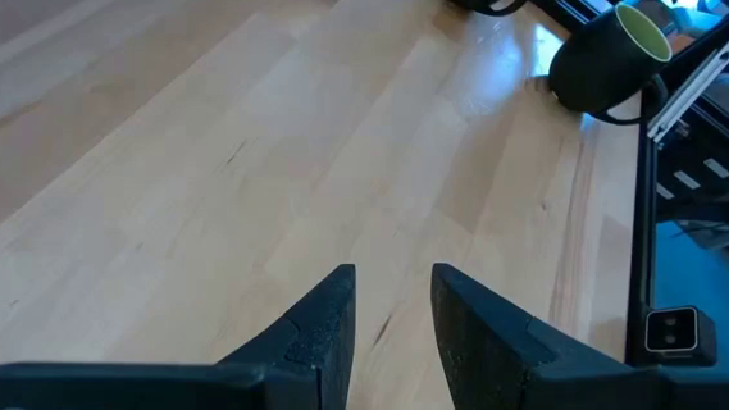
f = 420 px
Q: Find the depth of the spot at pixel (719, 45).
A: Roughly 57.2 centimeters.
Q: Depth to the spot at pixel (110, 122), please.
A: 28.5 centimeters, roughly.
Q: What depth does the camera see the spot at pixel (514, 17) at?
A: Close to 58.6 centimeters.
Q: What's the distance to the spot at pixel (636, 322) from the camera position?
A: It's about 41.7 centimeters away.
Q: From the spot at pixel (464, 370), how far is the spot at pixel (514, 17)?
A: Estimated: 61.4 centimeters.
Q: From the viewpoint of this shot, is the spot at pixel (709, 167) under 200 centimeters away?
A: yes
